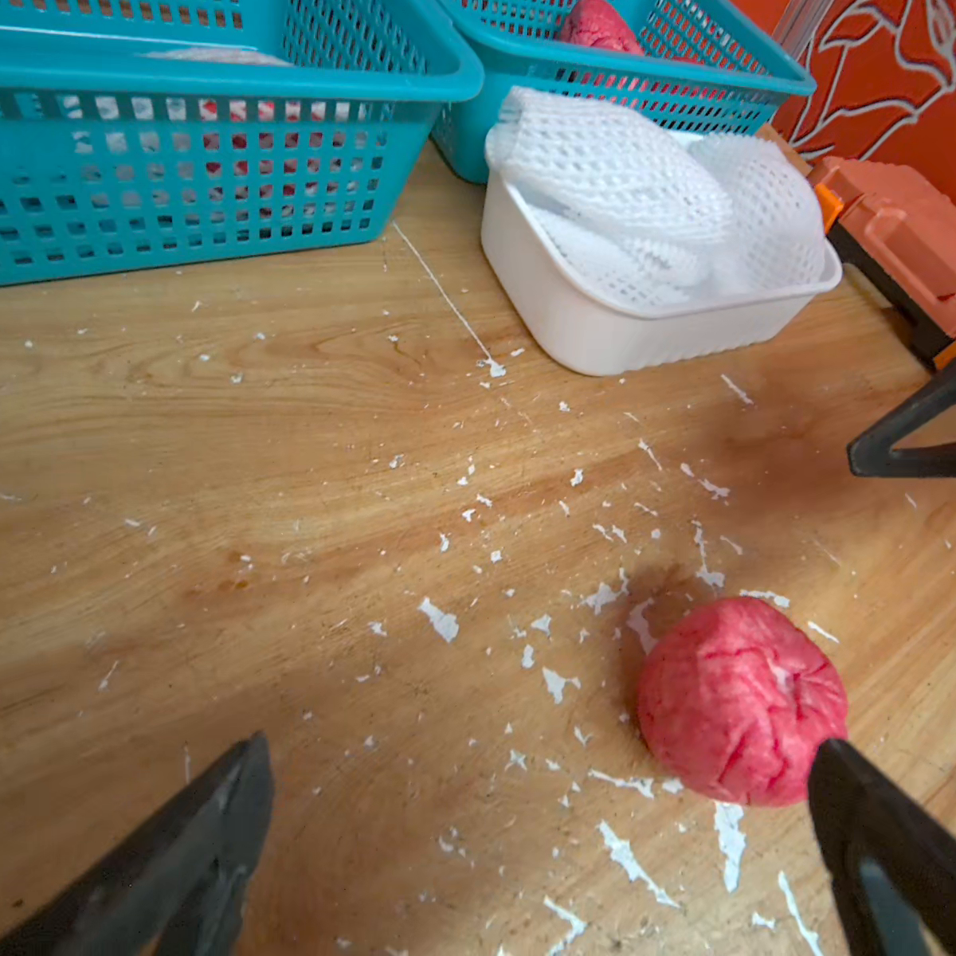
end effector tip to the teal basket at (1, 141) distance	25.4 centimeters.
